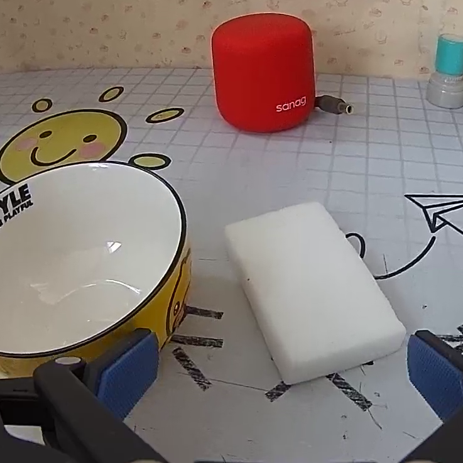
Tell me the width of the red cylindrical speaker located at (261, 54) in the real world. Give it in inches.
approximately 3.0 in
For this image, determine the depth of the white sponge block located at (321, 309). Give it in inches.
approximately 8.4 in
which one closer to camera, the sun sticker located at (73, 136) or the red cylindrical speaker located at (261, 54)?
the red cylindrical speaker
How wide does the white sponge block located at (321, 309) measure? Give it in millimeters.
approximately 59 mm
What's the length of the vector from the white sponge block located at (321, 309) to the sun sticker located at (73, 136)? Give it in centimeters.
approximately 27.9 cm
